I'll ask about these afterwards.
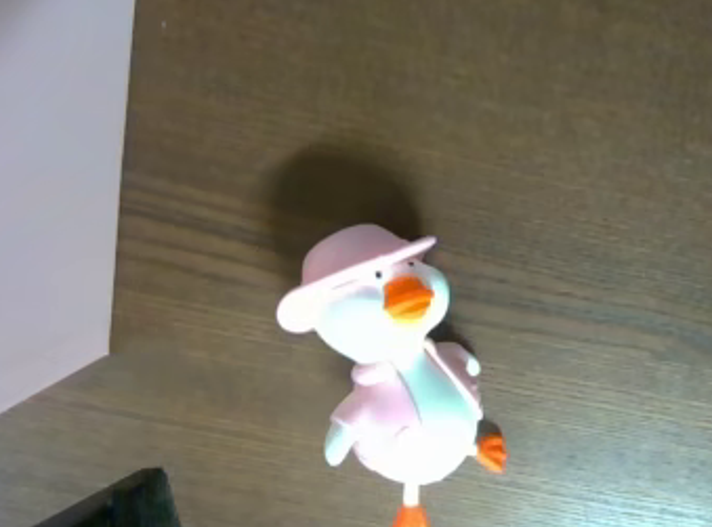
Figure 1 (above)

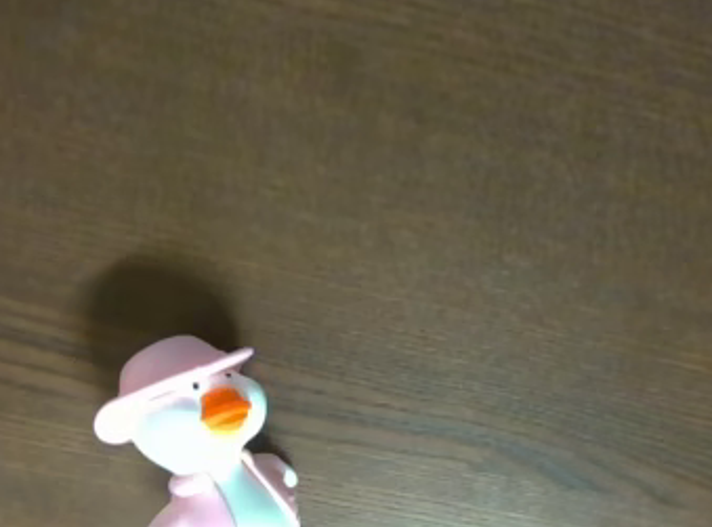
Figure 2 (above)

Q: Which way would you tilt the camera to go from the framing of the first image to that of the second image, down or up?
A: up
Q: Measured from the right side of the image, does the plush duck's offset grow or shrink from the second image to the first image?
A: shrink
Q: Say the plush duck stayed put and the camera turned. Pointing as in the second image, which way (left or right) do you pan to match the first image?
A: left
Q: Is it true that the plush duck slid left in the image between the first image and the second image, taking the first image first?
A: yes
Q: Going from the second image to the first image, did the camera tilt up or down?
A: down
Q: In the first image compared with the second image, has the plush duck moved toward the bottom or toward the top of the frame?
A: toward the top
